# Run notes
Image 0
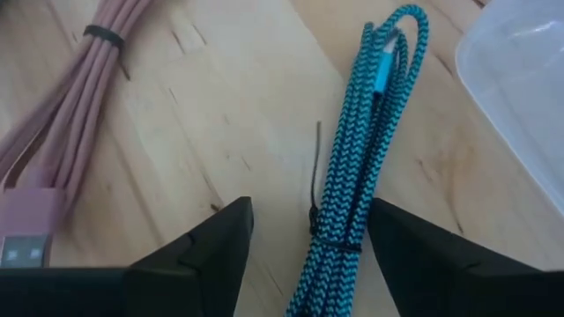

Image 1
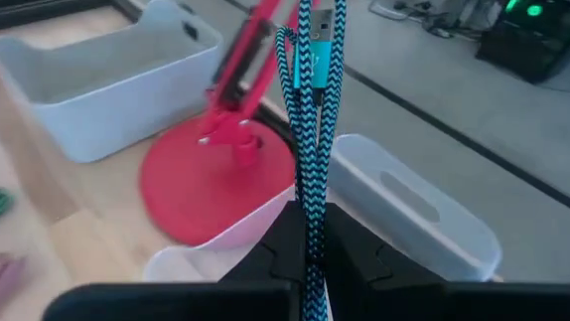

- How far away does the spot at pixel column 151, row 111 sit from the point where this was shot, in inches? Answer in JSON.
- {"answer_in": 12.8}
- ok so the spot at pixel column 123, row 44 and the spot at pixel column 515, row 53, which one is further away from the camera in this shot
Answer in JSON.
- {"answer": "spot at pixel column 515, row 53"}
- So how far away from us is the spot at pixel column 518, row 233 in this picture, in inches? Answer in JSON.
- {"answer_in": 56.6}
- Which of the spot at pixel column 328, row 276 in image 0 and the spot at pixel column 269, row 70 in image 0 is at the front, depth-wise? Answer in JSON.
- {"answer": "spot at pixel column 328, row 276 in image 0"}
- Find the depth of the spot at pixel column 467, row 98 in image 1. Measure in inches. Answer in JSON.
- {"answer_in": 83.5}
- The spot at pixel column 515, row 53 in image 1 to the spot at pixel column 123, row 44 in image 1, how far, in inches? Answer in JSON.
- {"answer_in": 110.8}
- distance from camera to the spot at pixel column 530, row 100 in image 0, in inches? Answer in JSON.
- {"answer_in": 4.4}
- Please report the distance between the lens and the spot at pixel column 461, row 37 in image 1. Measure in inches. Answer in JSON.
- {"answer_in": 106.8}
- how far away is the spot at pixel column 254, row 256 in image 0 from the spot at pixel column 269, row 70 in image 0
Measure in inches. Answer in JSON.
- {"answer_in": 3.0}
